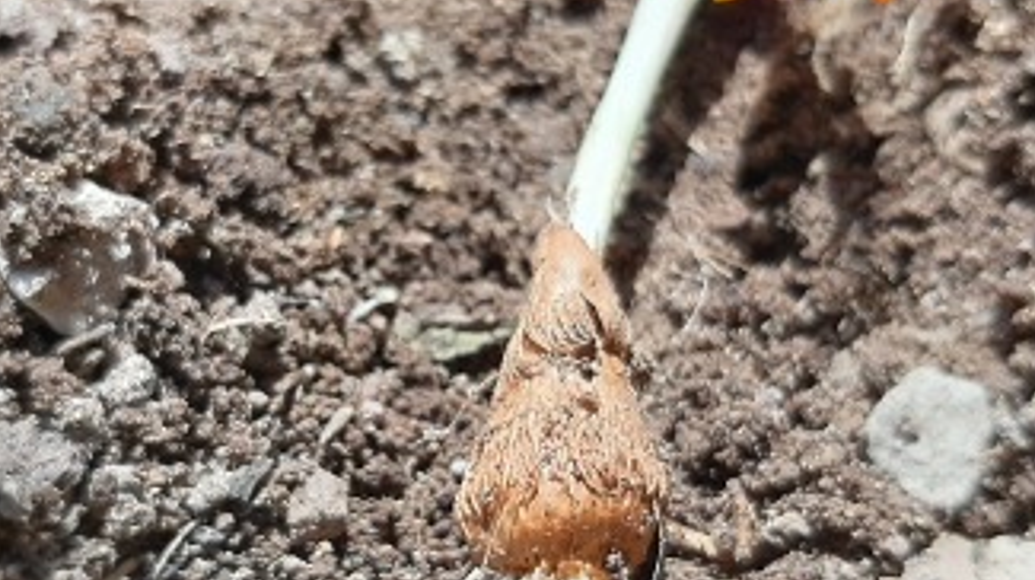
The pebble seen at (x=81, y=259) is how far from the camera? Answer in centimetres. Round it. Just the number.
18
